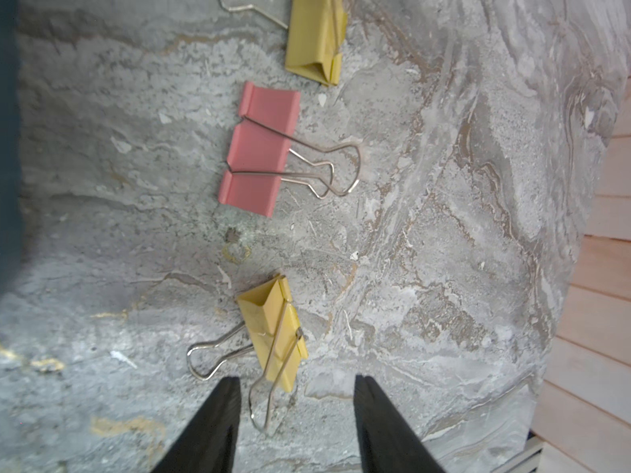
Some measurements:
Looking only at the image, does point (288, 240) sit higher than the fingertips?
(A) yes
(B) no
A
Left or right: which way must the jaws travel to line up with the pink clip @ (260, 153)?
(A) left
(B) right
A
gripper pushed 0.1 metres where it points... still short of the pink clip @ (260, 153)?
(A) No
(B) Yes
A
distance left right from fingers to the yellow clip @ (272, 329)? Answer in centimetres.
1.4 centimetres left
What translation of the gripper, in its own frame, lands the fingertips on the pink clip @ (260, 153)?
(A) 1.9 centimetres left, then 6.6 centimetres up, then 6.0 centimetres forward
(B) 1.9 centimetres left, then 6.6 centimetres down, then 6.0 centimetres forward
A
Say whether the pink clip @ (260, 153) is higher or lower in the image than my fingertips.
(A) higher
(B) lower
A
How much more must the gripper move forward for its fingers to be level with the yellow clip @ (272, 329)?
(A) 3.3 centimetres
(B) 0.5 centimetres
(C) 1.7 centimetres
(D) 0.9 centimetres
A
